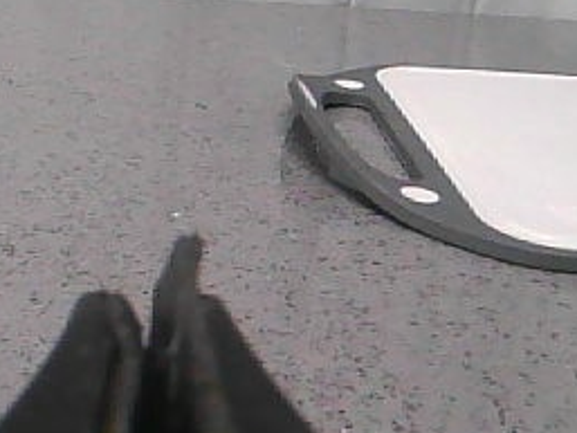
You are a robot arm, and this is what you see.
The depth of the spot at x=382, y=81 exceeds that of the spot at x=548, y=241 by 180 mm.
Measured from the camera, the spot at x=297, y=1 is 789 mm away.
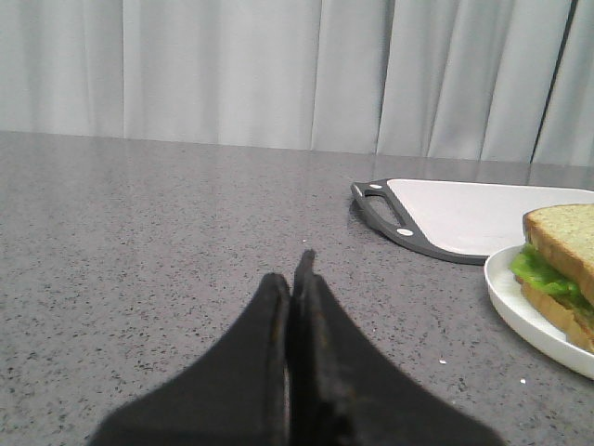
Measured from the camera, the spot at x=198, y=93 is 744 mm away.
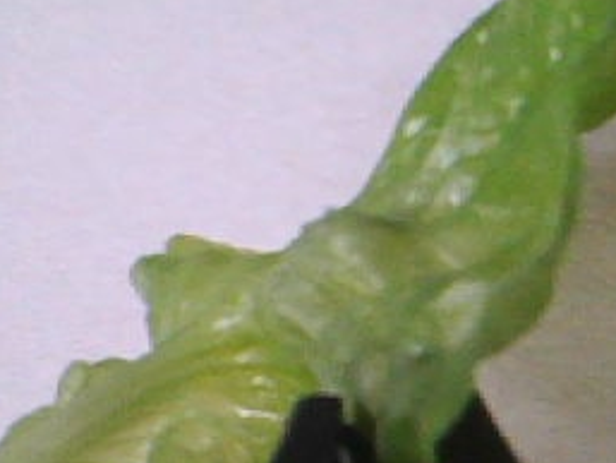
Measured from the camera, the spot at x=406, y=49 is 241 mm away.
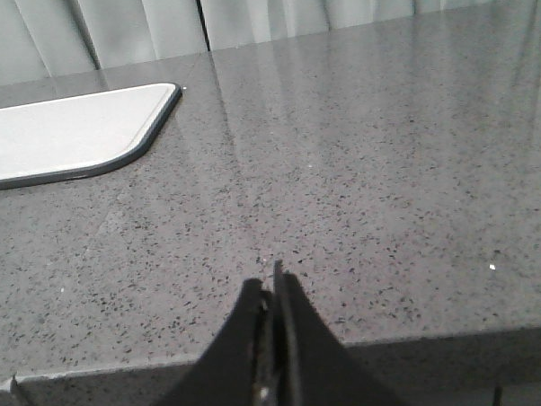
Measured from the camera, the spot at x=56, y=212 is 332 mm away.
